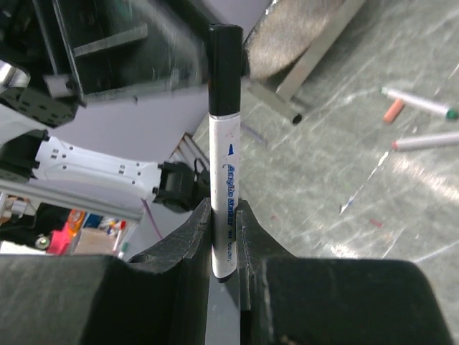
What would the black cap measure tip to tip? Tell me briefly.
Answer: 3.0 cm.
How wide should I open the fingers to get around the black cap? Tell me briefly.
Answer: roughly 1.2 cm
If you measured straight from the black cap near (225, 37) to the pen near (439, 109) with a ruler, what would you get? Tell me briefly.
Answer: roughly 35.8 cm
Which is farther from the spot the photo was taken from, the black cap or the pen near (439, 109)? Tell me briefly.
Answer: Probably the pen.
